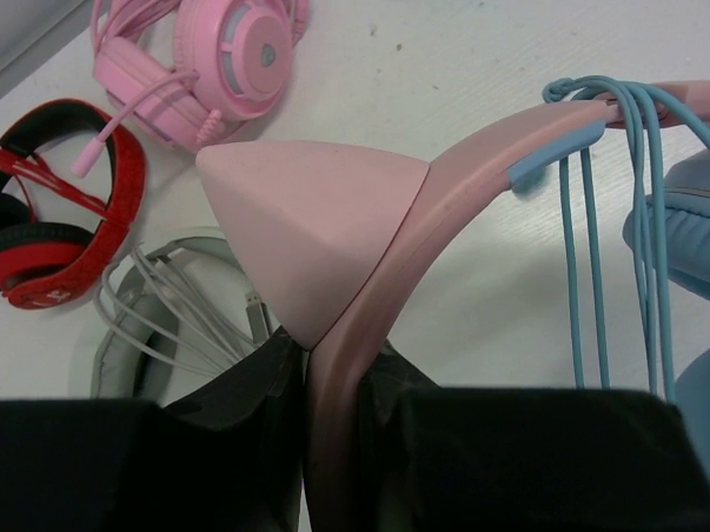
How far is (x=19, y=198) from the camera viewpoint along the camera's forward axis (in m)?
0.458

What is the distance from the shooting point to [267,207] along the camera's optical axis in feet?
0.307

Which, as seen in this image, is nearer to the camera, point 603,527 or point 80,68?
point 603,527

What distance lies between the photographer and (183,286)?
0.397 m

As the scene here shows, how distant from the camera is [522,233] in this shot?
34.5cm

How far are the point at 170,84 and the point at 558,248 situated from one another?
30.2cm

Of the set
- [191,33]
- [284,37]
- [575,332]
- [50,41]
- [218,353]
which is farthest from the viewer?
[50,41]

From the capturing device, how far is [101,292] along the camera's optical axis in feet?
1.135

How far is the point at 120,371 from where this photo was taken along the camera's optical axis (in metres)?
0.328

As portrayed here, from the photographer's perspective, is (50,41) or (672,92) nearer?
(672,92)

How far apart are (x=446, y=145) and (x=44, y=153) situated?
39.7 cm

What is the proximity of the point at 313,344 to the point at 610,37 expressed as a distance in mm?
357

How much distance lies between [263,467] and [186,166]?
1.309 feet

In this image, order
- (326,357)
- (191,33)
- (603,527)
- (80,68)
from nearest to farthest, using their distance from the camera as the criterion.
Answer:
(603,527)
(326,357)
(191,33)
(80,68)

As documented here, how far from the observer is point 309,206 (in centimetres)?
9.1

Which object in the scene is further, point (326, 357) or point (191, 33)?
point (191, 33)

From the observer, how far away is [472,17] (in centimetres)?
36.0

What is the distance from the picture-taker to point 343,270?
0.289ft

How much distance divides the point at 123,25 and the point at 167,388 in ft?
0.991

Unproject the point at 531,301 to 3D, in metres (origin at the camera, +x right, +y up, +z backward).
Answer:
(0.131, -0.027, -0.342)

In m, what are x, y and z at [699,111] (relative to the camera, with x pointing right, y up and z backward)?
(0.069, 0.031, -0.092)

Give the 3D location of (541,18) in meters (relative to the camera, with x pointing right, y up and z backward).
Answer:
(0.141, 0.188, -0.348)

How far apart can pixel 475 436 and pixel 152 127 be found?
36.6 cm
